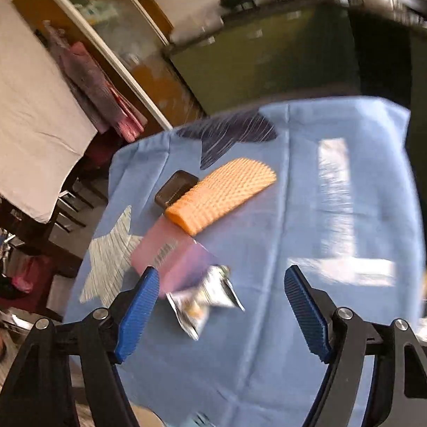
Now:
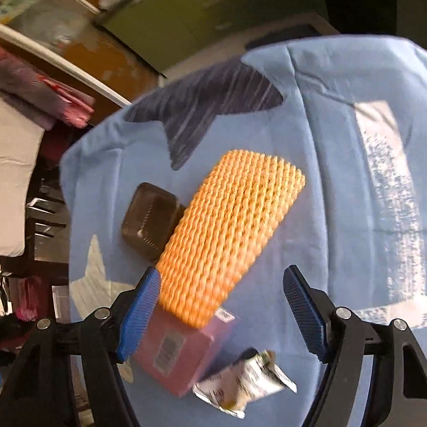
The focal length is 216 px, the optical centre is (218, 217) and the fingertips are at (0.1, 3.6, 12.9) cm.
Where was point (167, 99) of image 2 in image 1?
[208, 127]
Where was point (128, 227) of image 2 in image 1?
[160, 196]
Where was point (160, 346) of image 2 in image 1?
[157, 251]
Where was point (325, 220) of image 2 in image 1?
[284, 201]
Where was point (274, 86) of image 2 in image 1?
[274, 128]
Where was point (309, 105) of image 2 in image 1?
[292, 139]
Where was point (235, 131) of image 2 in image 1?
[244, 152]
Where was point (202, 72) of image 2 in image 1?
[234, 114]
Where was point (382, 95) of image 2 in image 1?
[342, 134]
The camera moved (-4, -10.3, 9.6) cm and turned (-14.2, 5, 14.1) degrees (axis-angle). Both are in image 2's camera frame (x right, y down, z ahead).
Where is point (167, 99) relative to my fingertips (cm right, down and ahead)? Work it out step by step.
Same point in image 1: (208, 127)
Lens distortion: too large to triangulate
Estimated depth: about 24.4 cm
Right of the camera: about -6.6 cm
Down from the camera: about -15.2 cm
Offset = (right, down, depth) - fingertips = (-6.6, -15.2, 24.4) - (0.1, 3.6, 12.9) = (-6.7, -18.8, 11.5) cm
Between the fingers? no
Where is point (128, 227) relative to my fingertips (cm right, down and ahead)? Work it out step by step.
Same point in image 1: (160, 196)
Lens distortion: small
Corrected for the turn = (160, 196) rotated by (14.2, -5, -14.1) degrees = (125, 157)
Disparity in y = 157 - 227 = -70 px
Pixels from centre = 157 - 217 = -60 px
Depth = (focal length * move down - pixels from centre * move ahead) / disparity = (216 * (-10.3) - (-60) * 9.6) / (-70) = (-2224.8 - (-576)) / (-70) = -1648.8 / (-70) = 23.6 cm
Right of the camera: about -10.5 cm
Down from the camera: about 1.2 cm
Offset = (right, down, depth) - fingertips = (-10.5, 1.2, 23.6) - (0.1, 3.6, 12.9) = (-10.6, -2.4, 10.7) cm
Between the fingers? no
